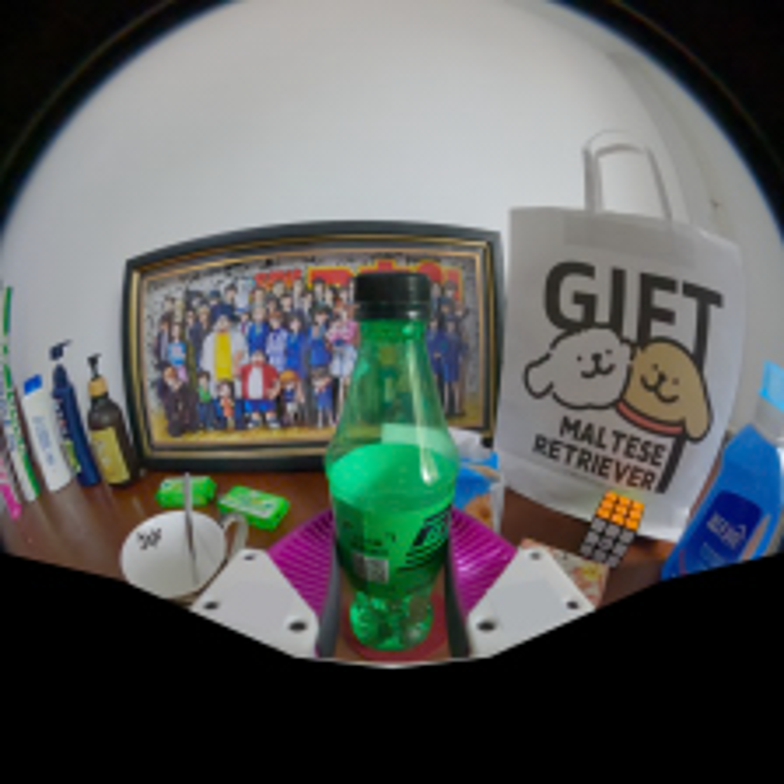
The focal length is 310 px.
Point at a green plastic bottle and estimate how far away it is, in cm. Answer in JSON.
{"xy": [393, 460], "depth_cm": 9.7}
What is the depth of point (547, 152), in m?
0.44
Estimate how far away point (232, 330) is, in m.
0.39
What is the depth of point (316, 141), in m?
0.38
